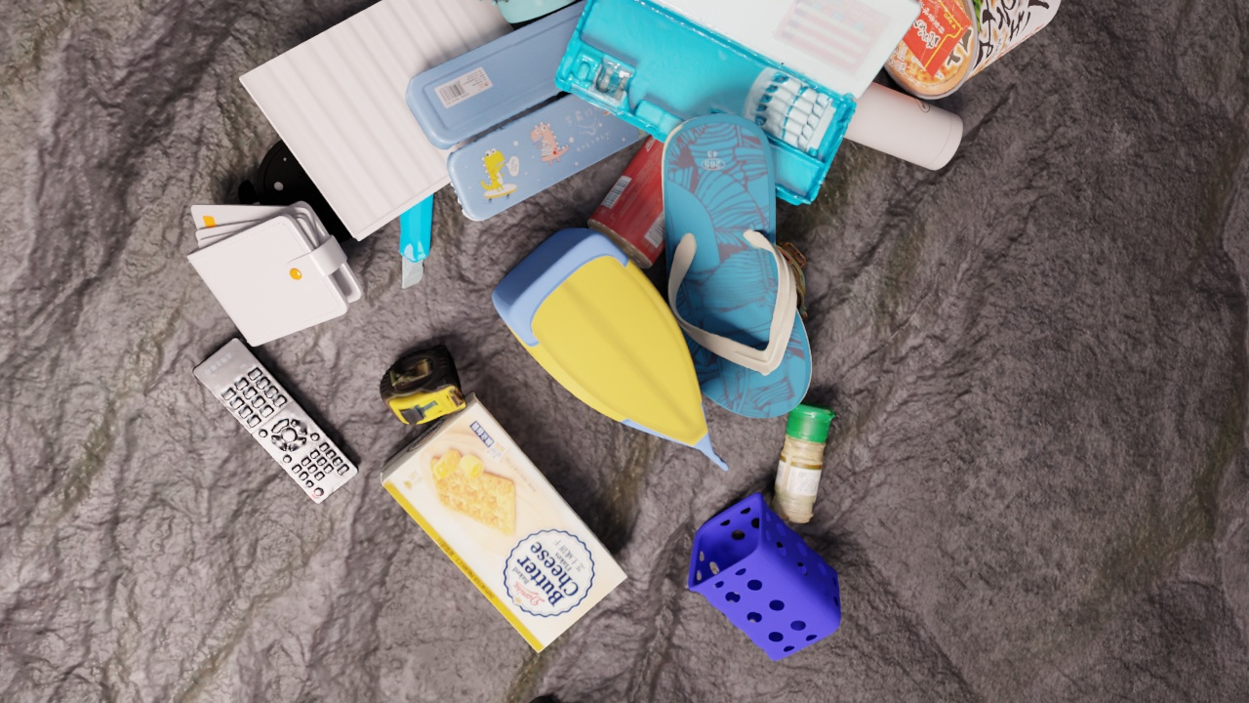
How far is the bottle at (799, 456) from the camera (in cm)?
83.6
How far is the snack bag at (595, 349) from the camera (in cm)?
72.5
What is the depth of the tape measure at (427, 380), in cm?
73.8
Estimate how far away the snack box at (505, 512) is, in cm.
77.4
